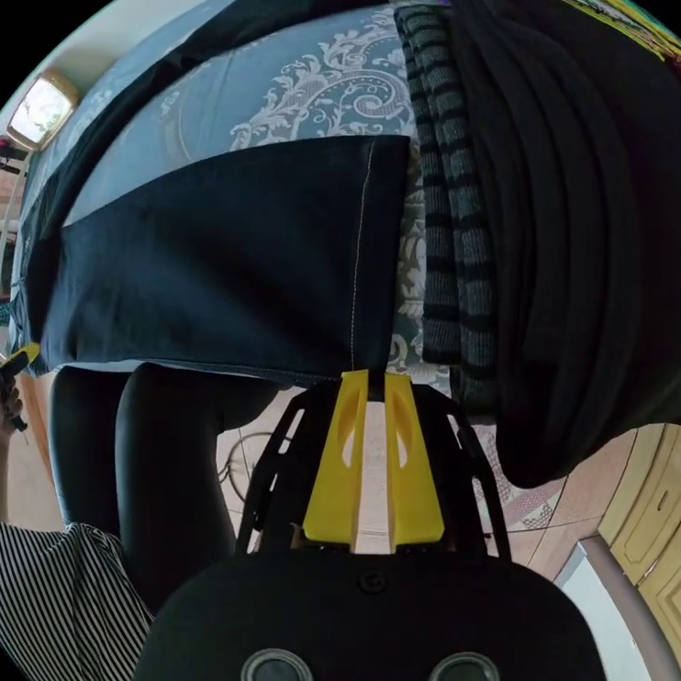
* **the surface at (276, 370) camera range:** 25.8 centimetres
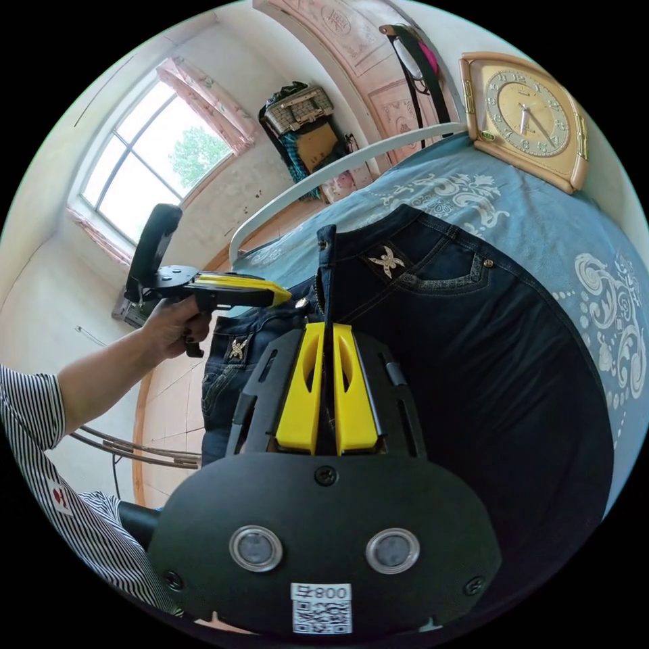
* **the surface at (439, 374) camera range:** 18.3 centimetres
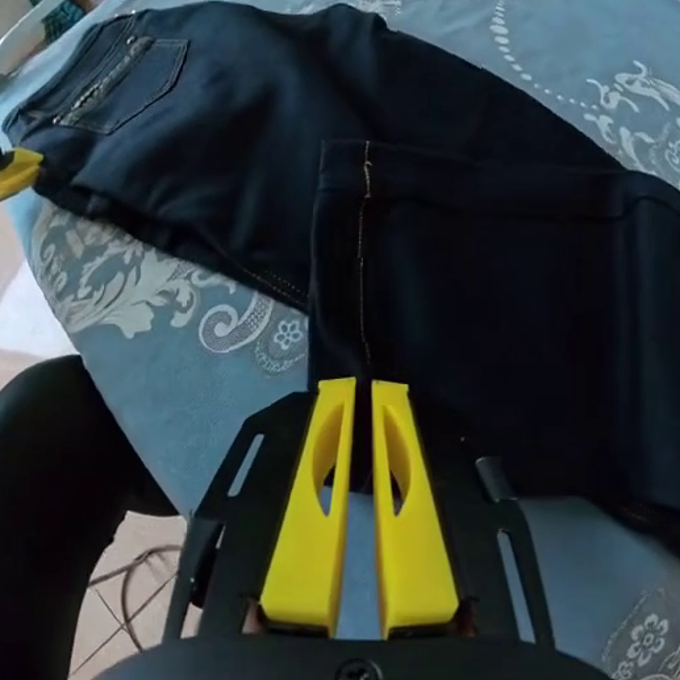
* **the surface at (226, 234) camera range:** 23.8 centimetres
